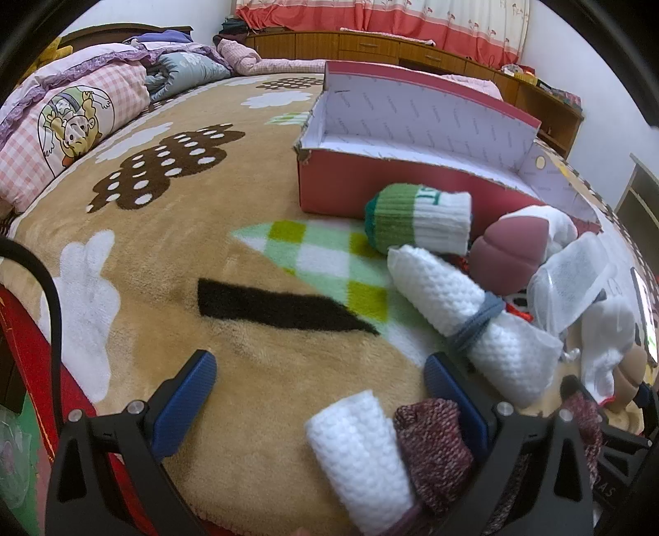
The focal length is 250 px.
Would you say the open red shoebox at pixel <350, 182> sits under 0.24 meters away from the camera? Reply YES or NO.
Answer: YES
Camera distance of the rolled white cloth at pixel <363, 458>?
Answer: 62 millimeters
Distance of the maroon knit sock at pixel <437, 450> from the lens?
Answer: 57 millimeters
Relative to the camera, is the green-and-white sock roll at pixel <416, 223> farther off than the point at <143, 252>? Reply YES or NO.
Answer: NO
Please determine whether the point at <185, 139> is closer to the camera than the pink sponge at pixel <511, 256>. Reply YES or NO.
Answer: NO
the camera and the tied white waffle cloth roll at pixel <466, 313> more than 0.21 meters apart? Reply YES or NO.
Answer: NO
